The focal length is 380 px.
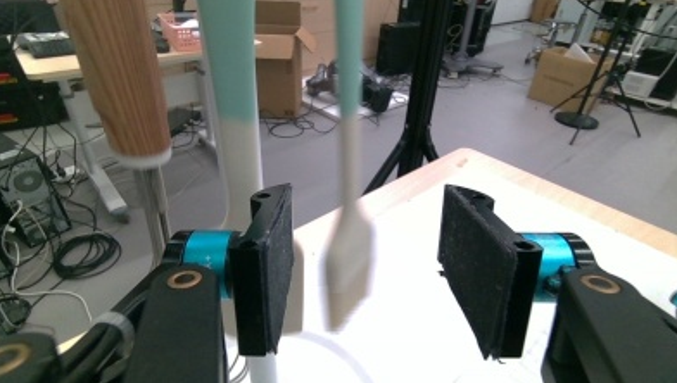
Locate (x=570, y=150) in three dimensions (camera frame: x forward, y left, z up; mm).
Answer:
(2235, -1377, 241)

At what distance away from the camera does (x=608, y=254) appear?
0.537 m

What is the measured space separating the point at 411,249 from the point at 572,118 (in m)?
2.626

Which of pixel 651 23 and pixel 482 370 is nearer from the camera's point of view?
pixel 482 370

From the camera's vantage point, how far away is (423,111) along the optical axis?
149.9 cm

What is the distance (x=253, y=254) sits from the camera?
0.240 ft

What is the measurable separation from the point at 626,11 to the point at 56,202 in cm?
372.7

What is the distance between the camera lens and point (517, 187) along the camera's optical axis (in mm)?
675

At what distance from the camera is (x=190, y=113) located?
2.352 metres

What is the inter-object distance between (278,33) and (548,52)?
1.991 m

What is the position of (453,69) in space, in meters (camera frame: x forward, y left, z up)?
(3.343, -1.019, 1.082)

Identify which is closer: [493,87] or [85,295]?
[85,295]

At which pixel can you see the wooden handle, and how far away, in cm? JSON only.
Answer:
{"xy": [114, 78], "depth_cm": 10.5}

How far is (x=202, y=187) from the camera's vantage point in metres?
1.733

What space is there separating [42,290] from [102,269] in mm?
179

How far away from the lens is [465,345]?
399mm

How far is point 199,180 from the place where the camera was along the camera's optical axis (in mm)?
1786

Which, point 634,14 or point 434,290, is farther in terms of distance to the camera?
point 634,14
